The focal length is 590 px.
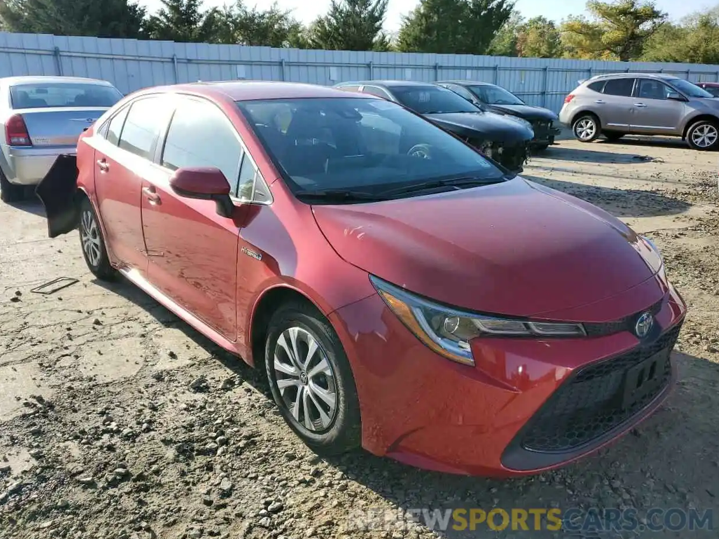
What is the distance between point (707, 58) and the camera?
136 feet

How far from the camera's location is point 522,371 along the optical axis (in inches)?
79.9

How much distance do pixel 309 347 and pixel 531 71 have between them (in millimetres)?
22537

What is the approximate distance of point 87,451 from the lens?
2.72 m

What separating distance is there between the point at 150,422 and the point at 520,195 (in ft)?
7.24

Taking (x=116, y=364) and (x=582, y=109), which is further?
(x=582, y=109)

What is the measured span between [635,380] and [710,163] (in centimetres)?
1158

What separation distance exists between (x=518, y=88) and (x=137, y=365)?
21.6 m

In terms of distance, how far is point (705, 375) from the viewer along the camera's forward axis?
333 cm

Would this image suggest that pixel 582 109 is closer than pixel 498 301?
No

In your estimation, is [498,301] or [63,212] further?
[63,212]

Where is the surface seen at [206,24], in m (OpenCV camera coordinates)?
(-9.68, -15.47, 37.24)

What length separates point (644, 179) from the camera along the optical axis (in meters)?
10.0

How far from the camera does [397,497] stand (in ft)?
7.98

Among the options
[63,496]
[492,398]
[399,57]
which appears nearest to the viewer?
[492,398]

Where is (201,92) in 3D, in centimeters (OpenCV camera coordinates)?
(-95, -106, 352)

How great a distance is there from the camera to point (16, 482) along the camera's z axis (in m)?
2.51

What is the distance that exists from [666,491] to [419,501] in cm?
103

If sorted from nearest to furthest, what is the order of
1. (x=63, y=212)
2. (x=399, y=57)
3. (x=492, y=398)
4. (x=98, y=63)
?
(x=492, y=398) < (x=63, y=212) < (x=98, y=63) < (x=399, y=57)

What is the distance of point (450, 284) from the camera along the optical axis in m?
2.16

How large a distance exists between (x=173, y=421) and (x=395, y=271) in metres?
1.51

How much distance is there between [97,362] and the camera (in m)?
3.57

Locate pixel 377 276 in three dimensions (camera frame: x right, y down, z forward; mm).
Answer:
(68, 28, 2240)
